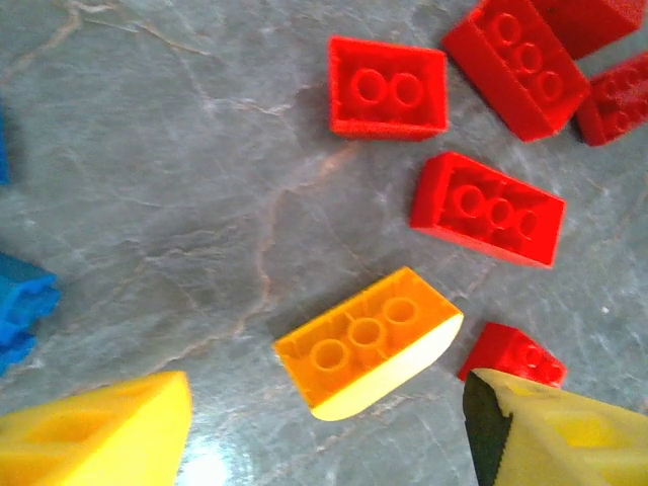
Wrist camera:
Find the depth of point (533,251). That's 17 cm.
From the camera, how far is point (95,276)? Point (95,276) sits about 14 cm away.
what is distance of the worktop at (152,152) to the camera The depth is 14 cm.
